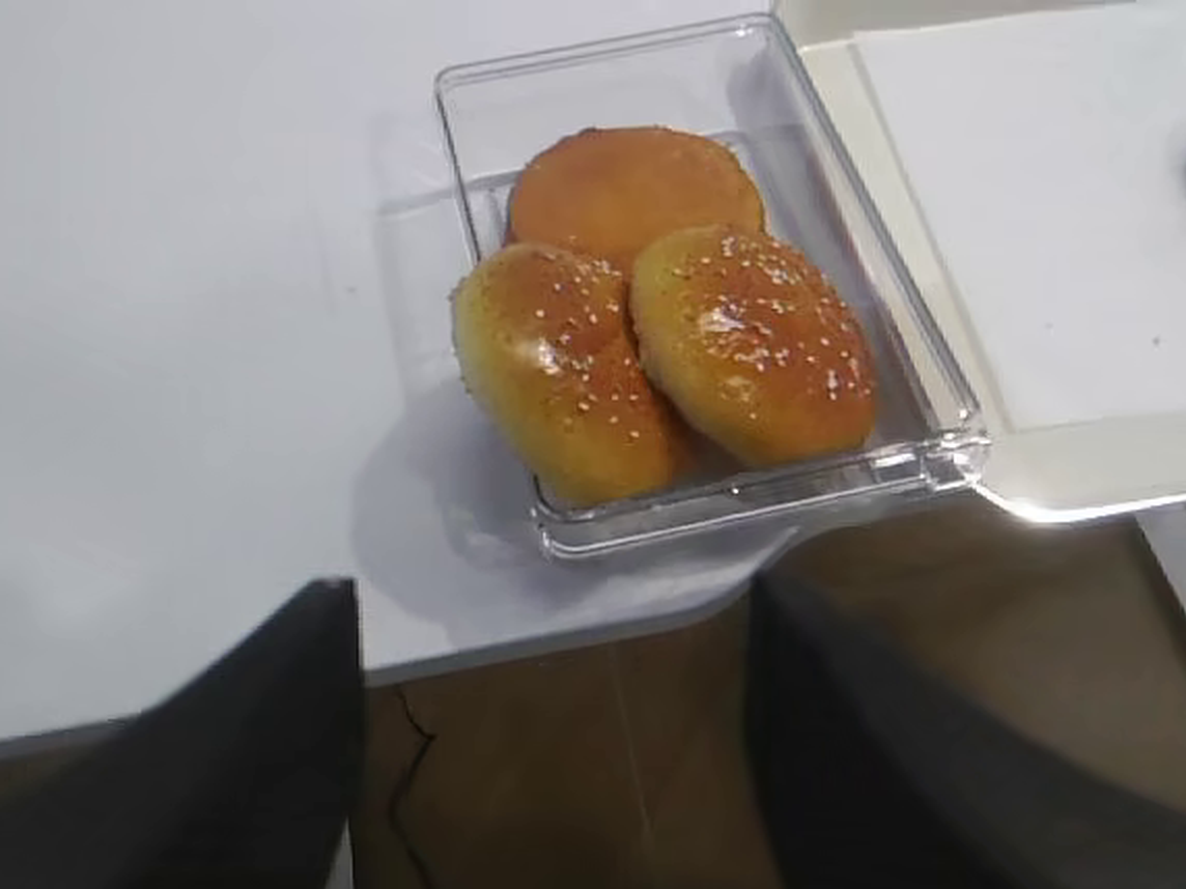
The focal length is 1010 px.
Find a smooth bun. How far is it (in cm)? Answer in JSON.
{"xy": [633, 187], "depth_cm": 36.6}
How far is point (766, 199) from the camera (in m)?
0.405
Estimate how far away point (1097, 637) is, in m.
1.158
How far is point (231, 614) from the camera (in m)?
0.333
